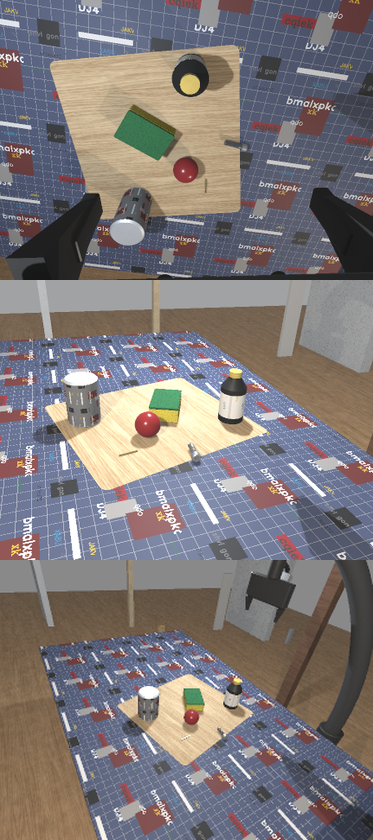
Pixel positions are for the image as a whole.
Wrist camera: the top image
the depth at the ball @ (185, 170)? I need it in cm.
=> Roughly 50.3 cm
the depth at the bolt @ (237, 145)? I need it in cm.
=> Roughly 52.1 cm
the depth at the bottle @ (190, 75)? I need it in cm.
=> Roughly 35.2 cm
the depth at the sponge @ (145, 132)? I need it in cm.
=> Roughly 48.5 cm
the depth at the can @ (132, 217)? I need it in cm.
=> Roughly 49.6 cm
